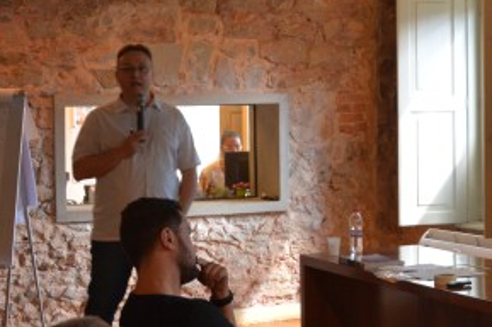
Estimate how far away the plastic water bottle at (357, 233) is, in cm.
589.1
